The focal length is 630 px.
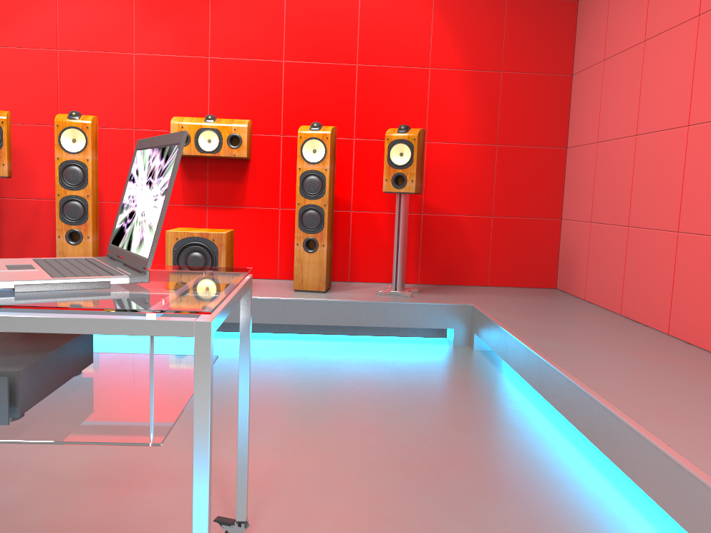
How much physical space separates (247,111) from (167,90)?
0.55 m

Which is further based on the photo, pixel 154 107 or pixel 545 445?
pixel 154 107

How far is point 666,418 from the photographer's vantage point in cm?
187

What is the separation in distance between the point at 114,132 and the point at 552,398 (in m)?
3.35

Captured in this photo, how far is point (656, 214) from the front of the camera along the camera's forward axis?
128 inches

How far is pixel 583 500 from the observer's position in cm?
188

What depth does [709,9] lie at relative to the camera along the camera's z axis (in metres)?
2.84

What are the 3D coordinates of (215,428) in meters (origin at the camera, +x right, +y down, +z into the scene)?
(-0.51, 0.59, 2.32)

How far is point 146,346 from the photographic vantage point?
3.46 m

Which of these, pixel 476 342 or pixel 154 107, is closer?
pixel 476 342

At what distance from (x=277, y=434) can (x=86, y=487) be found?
67cm

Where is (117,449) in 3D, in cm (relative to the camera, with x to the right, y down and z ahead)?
(-79, 61, 210)

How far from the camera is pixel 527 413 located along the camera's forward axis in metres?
2.63

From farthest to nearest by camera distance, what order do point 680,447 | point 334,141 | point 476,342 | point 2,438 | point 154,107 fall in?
1. point 154,107
2. point 334,141
3. point 476,342
4. point 680,447
5. point 2,438

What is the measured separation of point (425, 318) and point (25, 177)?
286 cm

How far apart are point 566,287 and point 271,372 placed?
7.60 feet

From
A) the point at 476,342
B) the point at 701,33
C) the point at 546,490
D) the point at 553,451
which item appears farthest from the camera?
the point at 476,342

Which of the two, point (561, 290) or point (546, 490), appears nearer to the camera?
point (546, 490)

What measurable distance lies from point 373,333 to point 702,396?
2114 mm

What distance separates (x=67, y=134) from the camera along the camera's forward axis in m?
3.77

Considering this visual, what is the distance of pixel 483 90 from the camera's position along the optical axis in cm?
439

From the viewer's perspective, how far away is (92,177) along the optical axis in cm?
385

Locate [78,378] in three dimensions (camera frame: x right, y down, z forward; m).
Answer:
(-0.56, 0.23, 1.28)
